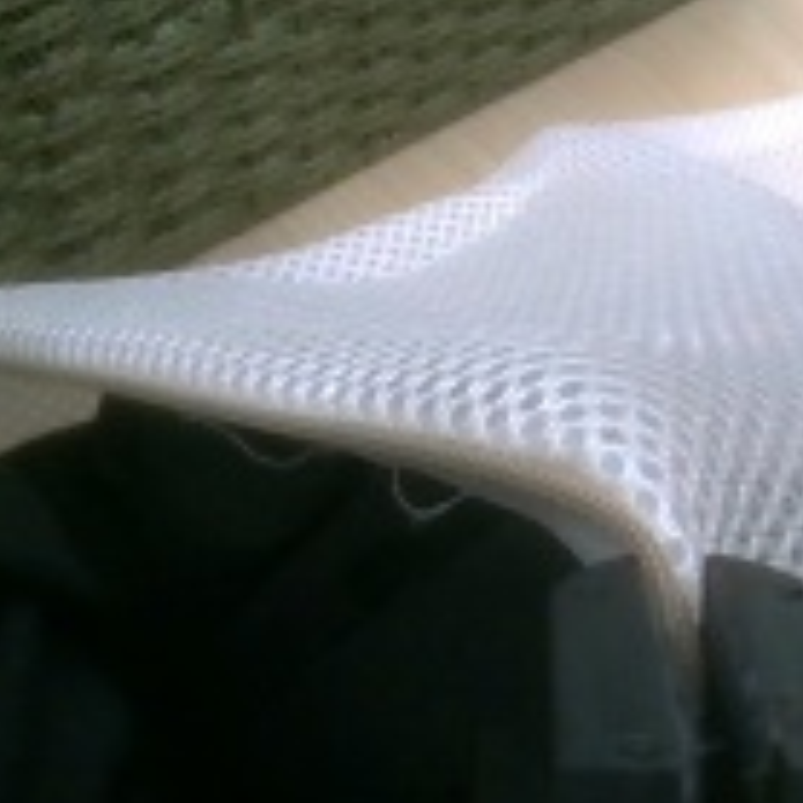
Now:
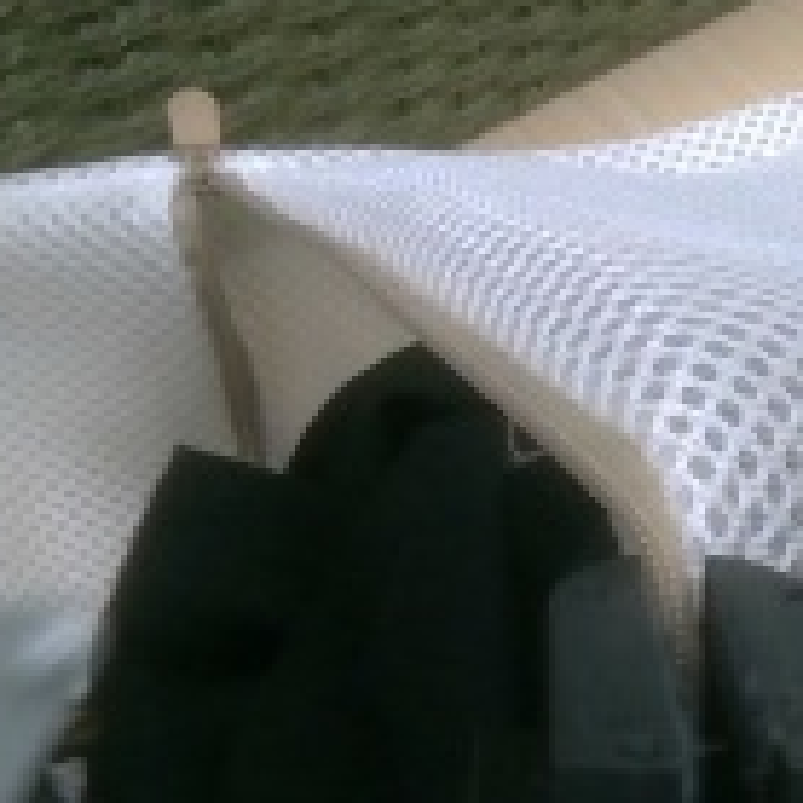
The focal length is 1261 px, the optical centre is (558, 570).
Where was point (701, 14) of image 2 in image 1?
[550, 60]
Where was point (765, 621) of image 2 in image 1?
on the gripper
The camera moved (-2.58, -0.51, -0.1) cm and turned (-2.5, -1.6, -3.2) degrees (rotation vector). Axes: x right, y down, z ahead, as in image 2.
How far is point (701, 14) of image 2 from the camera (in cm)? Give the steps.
Same point in image 1: (550, 60)
Lens distortion: small
Corrected for the turn = (550, 60) rotated by (2.5, 1.6, 3.2) degrees = (616, -4)
Parallax in x = 616 − 701 = -85 px
Pixels from centre = 616 − 558 = 58 px
Depth = (focal length × move right − pixels from centre × move ahead) ÷ parallax = (1261 × (-2.58) − 58 × (-0.1)) ÷ (-85) = (-3253.38 − (-5.8)) ÷ (-85) = -3247.58 ÷ (-85) = 38.2 cm
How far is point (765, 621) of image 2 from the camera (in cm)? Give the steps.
Same point in image 1: it moves with the camera, so can't triangulate
Depth ≈ 9.5 cm
